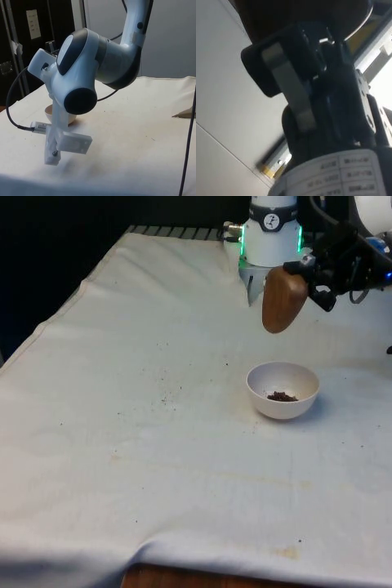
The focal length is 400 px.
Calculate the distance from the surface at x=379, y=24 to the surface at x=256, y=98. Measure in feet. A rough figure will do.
3 ft

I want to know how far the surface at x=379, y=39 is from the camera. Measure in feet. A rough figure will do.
7 ft

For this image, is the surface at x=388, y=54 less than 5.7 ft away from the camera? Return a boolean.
false

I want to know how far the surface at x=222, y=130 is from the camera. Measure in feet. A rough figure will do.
5 ft

